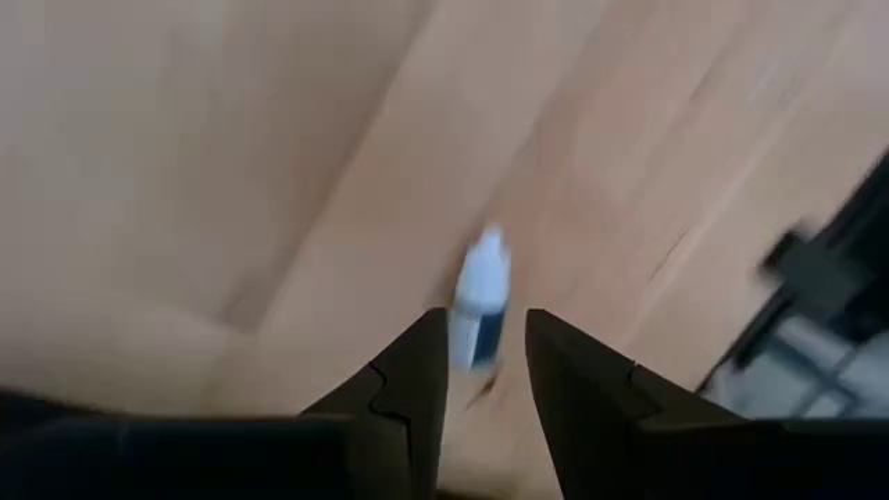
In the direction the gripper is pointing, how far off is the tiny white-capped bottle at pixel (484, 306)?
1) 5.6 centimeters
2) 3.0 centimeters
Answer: 1
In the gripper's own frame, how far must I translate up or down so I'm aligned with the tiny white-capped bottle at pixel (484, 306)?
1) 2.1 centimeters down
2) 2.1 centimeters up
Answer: 1
